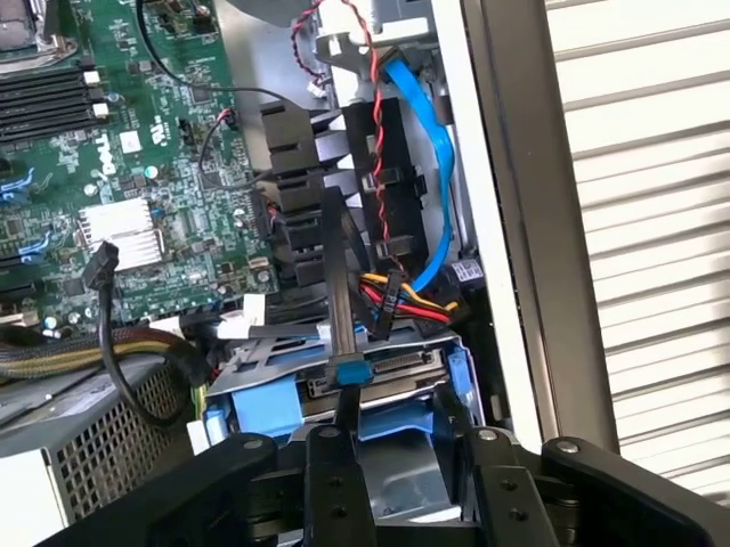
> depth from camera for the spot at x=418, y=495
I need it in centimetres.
20.6 centimetres
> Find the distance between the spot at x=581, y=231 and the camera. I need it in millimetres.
183 millimetres
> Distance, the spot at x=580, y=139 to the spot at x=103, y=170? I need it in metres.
0.360 metres
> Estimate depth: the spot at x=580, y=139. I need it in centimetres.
36.1 centimetres
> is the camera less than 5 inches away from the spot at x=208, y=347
No
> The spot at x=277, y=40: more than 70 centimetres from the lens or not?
No
